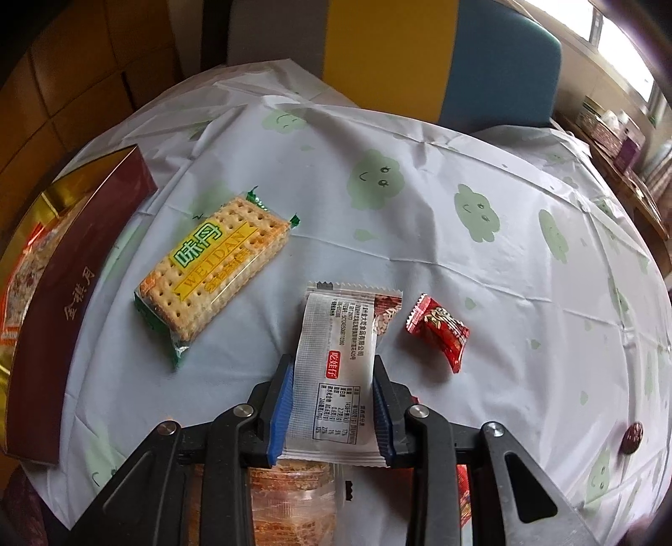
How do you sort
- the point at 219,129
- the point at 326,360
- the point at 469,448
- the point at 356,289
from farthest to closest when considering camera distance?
1. the point at 219,129
2. the point at 356,289
3. the point at 326,360
4. the point at 469,448

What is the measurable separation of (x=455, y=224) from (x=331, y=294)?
0.12m

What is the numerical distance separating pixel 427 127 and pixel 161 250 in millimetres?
304

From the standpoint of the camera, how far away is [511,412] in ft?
0.36

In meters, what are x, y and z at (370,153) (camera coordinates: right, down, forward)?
(0.036, -0.122, 0.200)

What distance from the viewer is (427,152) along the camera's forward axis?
21.6 centimetres

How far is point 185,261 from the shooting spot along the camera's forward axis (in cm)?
12.7

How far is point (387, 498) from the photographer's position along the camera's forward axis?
0.09 metres

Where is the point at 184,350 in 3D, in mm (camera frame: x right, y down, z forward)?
(-77, 30, 118)

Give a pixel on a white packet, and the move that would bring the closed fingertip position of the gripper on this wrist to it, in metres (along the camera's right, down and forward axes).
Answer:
(336,361), offset (0.002, -0.007, -0.023)

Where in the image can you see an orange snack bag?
(290, 496)

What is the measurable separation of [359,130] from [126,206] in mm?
224

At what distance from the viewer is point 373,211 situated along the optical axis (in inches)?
6.79

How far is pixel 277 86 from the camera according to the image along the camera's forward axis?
397mm

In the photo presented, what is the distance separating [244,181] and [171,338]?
132 millimetres

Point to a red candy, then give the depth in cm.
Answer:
(437,328), 12.1 cm

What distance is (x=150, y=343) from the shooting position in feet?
0.40

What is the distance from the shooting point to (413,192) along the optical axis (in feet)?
0.59

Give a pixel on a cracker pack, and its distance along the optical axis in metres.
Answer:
[214, 265], 0.126 metres

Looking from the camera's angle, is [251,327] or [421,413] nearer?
[421,413]

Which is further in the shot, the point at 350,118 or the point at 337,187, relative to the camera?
the point at 350,118
